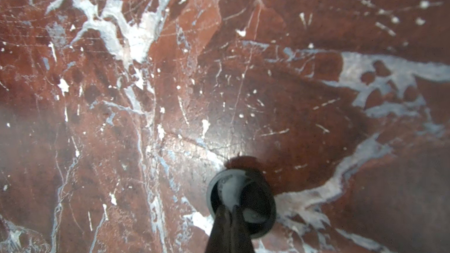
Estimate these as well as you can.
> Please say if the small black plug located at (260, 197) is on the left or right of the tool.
Right.
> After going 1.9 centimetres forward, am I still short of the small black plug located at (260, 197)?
No.
